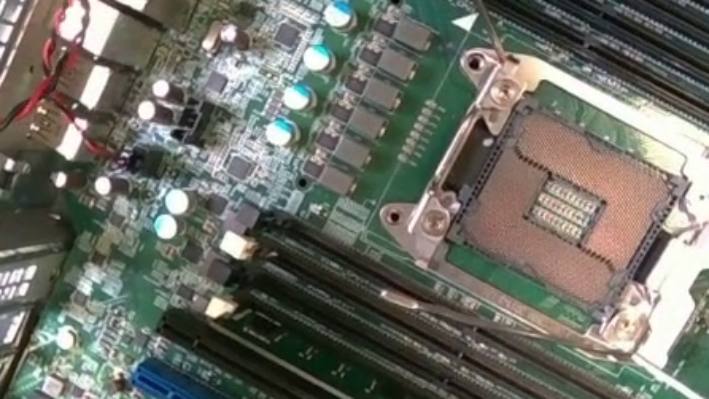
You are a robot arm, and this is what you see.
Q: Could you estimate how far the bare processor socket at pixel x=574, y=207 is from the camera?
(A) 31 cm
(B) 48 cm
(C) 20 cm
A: C
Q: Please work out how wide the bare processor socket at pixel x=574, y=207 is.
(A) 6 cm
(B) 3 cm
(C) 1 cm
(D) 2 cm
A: A
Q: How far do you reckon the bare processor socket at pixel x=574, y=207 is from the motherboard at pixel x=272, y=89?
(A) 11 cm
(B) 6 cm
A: A
